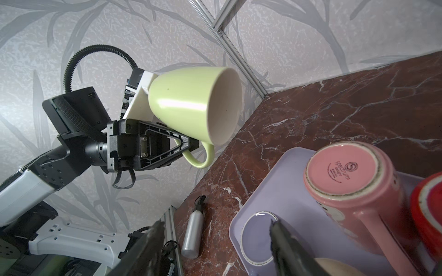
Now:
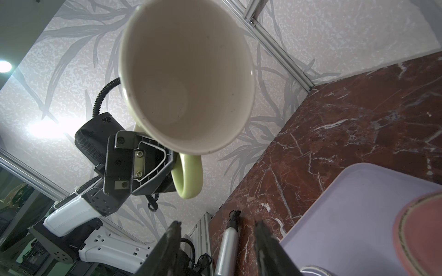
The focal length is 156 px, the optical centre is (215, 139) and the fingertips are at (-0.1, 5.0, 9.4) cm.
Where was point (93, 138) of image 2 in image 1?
[75, 109]
